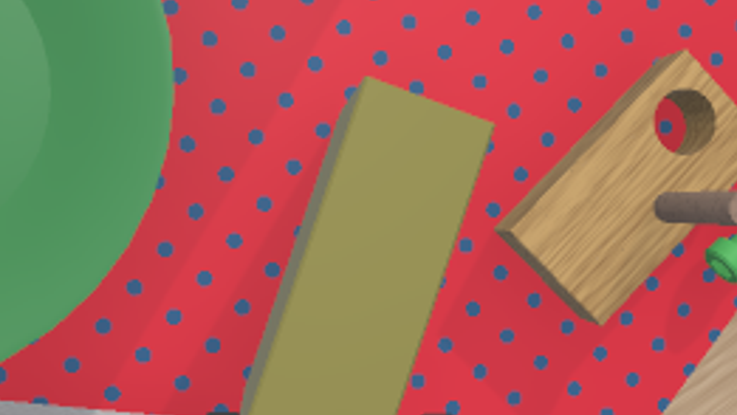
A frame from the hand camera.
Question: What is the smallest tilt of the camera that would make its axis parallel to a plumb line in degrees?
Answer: 7°

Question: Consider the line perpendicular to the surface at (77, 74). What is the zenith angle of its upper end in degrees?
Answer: 25°

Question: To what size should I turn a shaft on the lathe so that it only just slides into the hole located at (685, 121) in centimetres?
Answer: 2 cm

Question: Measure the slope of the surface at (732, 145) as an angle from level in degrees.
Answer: 0°

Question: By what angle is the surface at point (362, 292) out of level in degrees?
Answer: 0°

